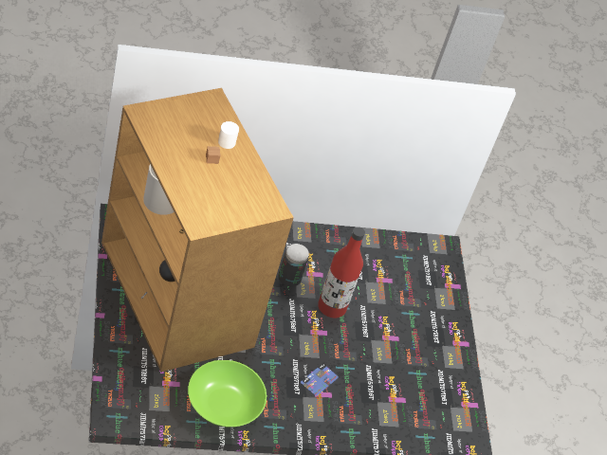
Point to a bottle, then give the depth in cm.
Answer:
(342, 277), 370.6 cm

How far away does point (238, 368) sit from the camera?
362.7cm

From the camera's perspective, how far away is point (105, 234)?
379.9 cm

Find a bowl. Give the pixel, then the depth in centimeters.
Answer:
(227, 393), 361.2 centimeters

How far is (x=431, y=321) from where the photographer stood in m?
3.886

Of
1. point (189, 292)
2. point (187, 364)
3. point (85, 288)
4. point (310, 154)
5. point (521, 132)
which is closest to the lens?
point (189, 292)

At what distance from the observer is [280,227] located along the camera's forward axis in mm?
3353

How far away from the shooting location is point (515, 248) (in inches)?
207.67

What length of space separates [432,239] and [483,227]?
1.270 meters

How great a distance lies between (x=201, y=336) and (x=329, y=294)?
1.242 ft

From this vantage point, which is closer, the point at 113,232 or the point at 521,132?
the point at 113,232

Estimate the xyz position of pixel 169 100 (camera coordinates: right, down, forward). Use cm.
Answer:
(-31.3, -29.7, 350.3)

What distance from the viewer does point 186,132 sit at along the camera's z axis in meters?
3.448

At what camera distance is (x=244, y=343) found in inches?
145.07

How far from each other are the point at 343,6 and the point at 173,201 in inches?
109.45

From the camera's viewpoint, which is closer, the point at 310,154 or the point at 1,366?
the point at 310,154

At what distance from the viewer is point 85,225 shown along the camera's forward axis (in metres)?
4.957

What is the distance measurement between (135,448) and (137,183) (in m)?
1.192

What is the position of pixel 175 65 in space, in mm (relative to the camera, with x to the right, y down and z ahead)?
(-308, -390, 3631)
